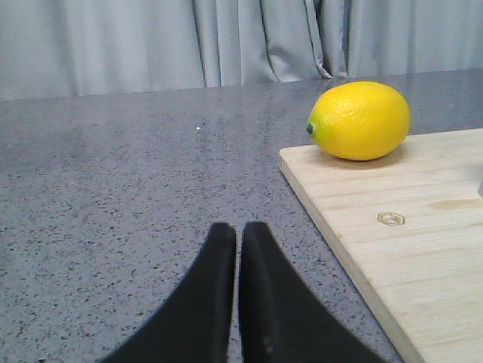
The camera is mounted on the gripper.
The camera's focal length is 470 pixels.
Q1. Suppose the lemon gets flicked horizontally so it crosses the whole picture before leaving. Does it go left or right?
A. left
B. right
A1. A.

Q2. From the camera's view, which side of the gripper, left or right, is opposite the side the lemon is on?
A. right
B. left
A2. B.

